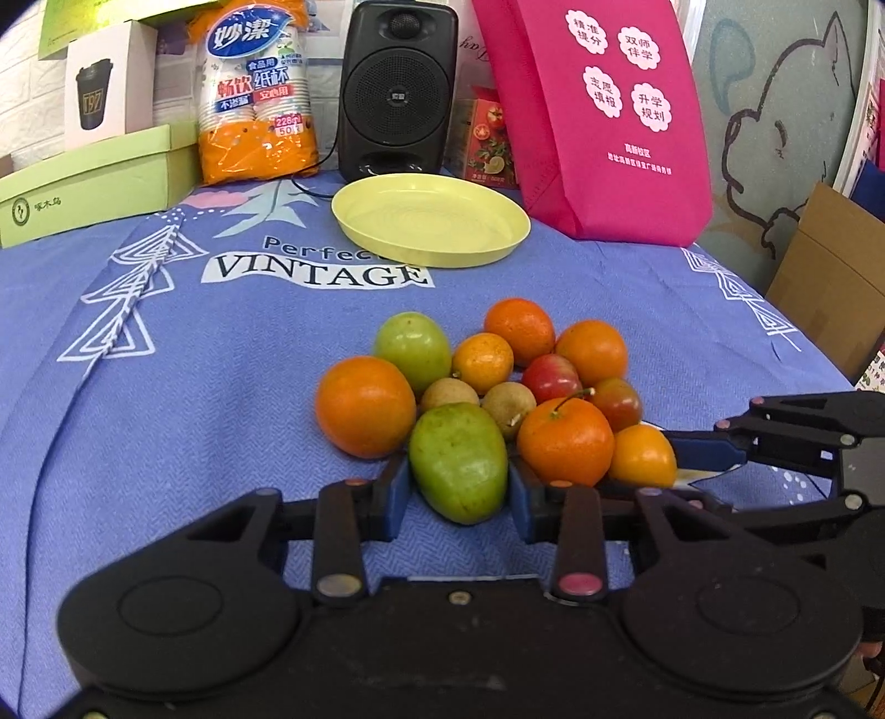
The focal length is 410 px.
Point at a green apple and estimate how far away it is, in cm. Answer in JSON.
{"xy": [456, 445], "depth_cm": 13.9}
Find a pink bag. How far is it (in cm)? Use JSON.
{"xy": [594, 81], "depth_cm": 38.5}
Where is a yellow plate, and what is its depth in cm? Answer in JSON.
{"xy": [410, 218], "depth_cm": 37.4}
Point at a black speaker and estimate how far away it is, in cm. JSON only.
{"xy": [397, 76], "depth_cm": 36.2}
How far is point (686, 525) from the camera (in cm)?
7.8
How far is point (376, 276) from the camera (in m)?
0.294
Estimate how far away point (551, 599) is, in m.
0.056
